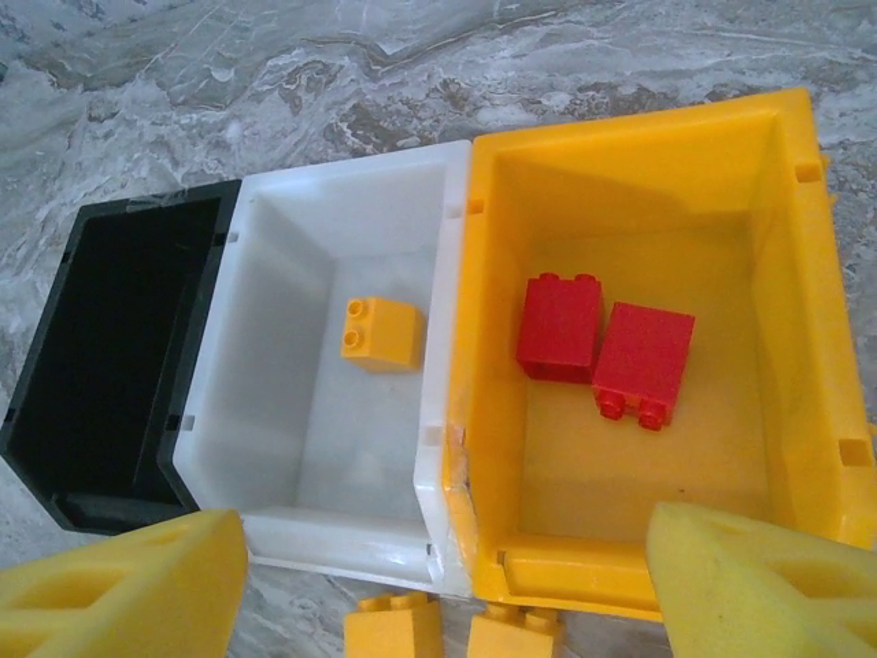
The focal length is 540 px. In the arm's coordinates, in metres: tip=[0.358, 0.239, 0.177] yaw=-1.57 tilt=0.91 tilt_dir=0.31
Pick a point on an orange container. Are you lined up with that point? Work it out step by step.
Orange container: pixel (617, 137)
Going straight down, the gripper lands at: (566, 545)
Offset right in the image ~ 0.042 m
Offset up in the image ~ 0.141 m
Image right, in the arm's axes = (cos(yaw), sin(yaw)) = (cos(-1.57), sin(-1.57)) = (0.001, -1.000)
Image up, in the arm's axes = (-sin(yaw), cos(yaw)) = (1.000, 0.001)
Move = offset right * image right + offset up * image up = 0.042 * (0.001, -1.000) + 0.141 * (1.000, 0.001) = (0.141, -0.042) m
Goal = tip + move = (0.358, 0.239) + (0.141, -0.042) = (0.499, 0.197) m
Length of the move = sqrt(0.141**2 + (-0.042)**2) = 0.147 m
Lined up (within 0.02 m)? 0.147 >= 0.02, so no
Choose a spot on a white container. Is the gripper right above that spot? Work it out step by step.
White container: pixel (295, 528)
Going straight down, the gripper lands at: (566, 545)
Offset right in the image ~ -0.115 m
Offset up in the image ~ 0.010 m
Image right, in the arm's axes = (cos(yaw), sin(yaw)) = (cos(-1.57), sin(-1.57)) = (0.001, -1.000)
Image up, in the arm's axes = (-sin(yaw), cos(yaw)) = (1.000, 0.001)
Move = offset right * image right + offset up * image up = -0.115 * (0.001, -1.000) + 0.010 * (1.000, 0.001) = (0.010, 0.115) m
Goal = tip + move = (0.358, 0.239) + (0.010, 0.115) = (0.368, 0.354) m
Length of the move = sqrt(0.010**2 + 0.115**2) = 0.115 m
Lined up (within 0.02 m)? 0.115 >= 0.02, so no
